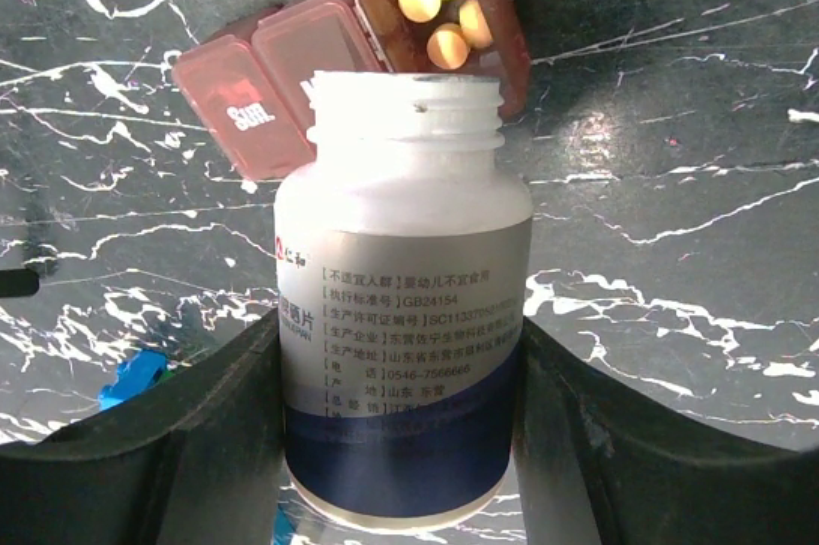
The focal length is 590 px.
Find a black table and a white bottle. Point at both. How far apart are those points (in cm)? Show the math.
Black table: at (719, 110), depth ≈ 14.2 cm
White bottle: at (400, 305), depth ≈ 9.7 cm
Difference in the image plane ≈ 8.8 cm
Depth difference = 14.2 - 9.7 = 4.5 cm
Total distance = √(difference in the image plane² + depth difference²) = √(8.8² + 4.5²) = 9.9 cm
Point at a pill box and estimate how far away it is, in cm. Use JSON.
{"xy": [313, 50], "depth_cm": 13.6}
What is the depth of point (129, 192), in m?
0.231
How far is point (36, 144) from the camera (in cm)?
22.8
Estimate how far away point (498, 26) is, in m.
0.130
